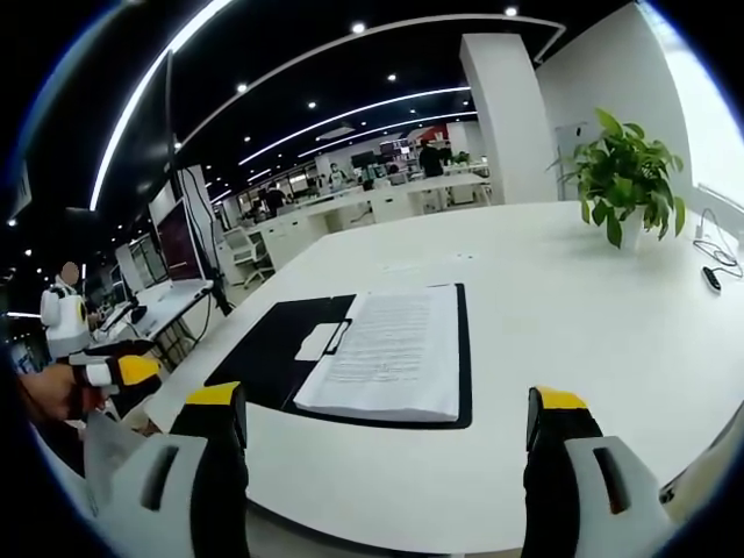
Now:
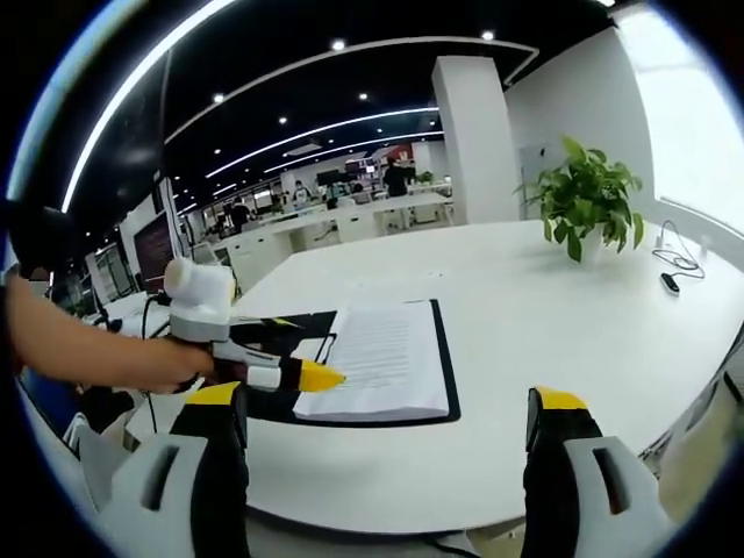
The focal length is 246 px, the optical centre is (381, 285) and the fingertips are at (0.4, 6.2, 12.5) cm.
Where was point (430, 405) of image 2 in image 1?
[437, 408]
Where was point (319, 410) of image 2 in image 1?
[320, 403]
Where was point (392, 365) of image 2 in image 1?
[403, 357]
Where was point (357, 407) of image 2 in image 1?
[359, 403]
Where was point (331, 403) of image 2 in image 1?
[334, 396]
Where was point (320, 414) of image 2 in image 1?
[321, 407]
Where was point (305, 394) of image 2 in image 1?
[308, 384]
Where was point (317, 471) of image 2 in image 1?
[317, 468]
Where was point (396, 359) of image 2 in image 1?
[410, 351]
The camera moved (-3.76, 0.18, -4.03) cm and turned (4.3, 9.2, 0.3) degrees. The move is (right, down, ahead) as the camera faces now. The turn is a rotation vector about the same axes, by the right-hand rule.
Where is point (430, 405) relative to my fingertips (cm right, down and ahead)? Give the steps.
In image 1: (437, 408)
Lens distortion: large, but it has little effect on this depth
With the camera's turn undone = (437, 408) rotated by (-4.3, -9.2, -0.3) degrees = (399, 429)
Shift in x = 399 - 430 = -31 px
Pixels from centre = 399 - 381 = 18 px
Depth = (focal length * move right - pixels from centre * move ahead) / shift = (246 * (-3.76) - 18 * (-4.03)) / (-31) = (-924.96 - (-72.54)) / (-31) = -852.42 / (-31) = 27.5 cm
Right of the camera ≈ 6.0 cm
Down from the camera ≈ 14.9 cm
Offset = (right, down, depth) - fingertips = (6.0, 14.9, 27.5) - (0.4, 6.2, 12.5) = (5.6, 8.7, 15.0) cm
If I closed now, would that point be between the fingertips? no
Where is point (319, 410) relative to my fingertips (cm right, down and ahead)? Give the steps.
In image 1: (320, 403)
Lens distortion: large, but it has little effect on this depth
With the camera's turn undone = (320, 403) rotated by (-4.3, -9.2, -0.3) degrees = (273, 435)
Shift in x = 273 - 319 = -46 px
Pixels from centre = 273 - 381 = -108 px
Depth = (focal length * move right - pixels from centre * move ahead) / shift = (246 * (-3.76) - (-108) * (-4.03)) / (-46) = (-924.96 - 435.24) / (-46) = -1360.2 / (-46) = 29.6 cm
Right of the camera ≈ -8.5 cm
Down from the camera ≈ 17.1 cm
Offset = (right, down, depth) - fingertips = (-8.5, 17.1, 29.6) - (0.4, 6.2, 12.5) = (-8.9, 10.9, 17.1) cm
If I closed now, would that point be between the fingertips? no
